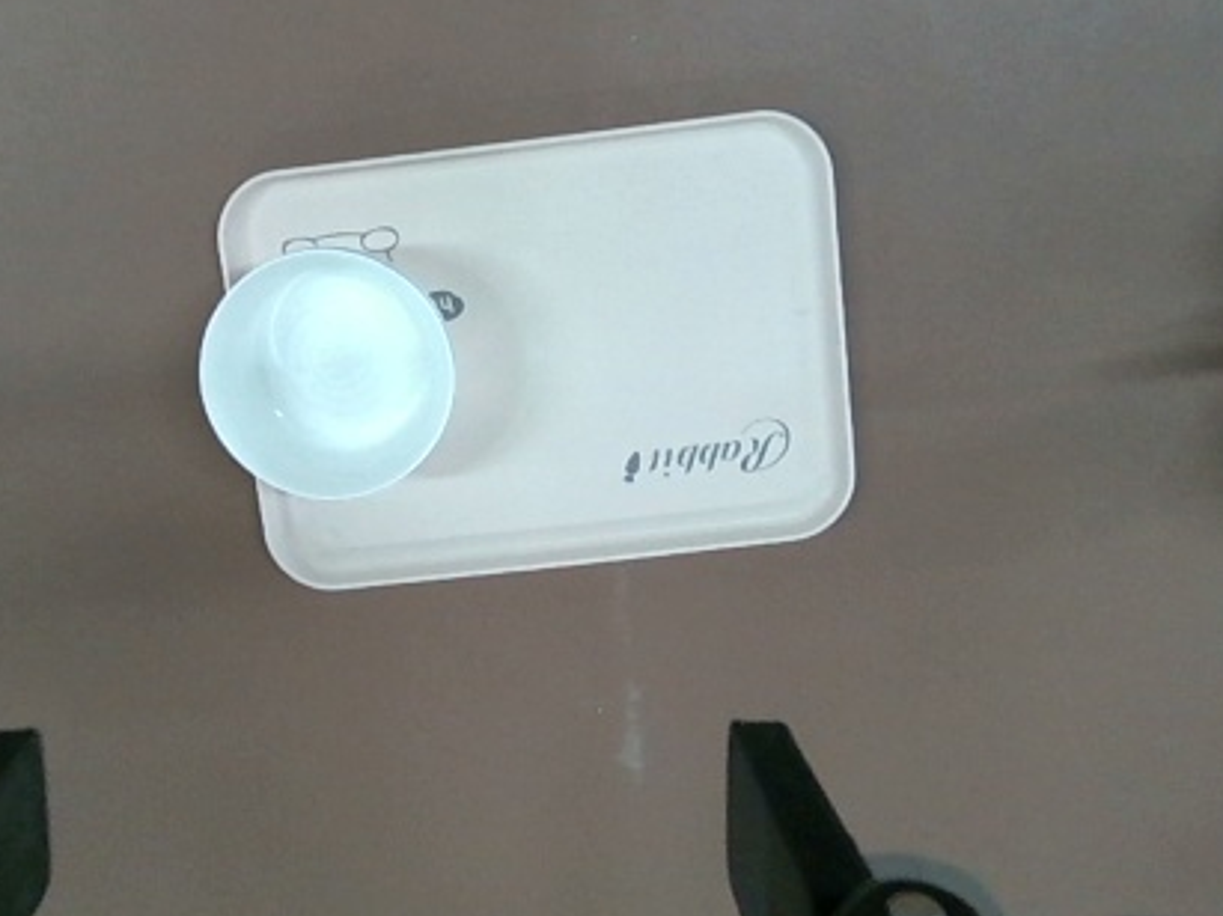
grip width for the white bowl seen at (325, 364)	11.9cm
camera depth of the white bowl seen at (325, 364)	57.6cm
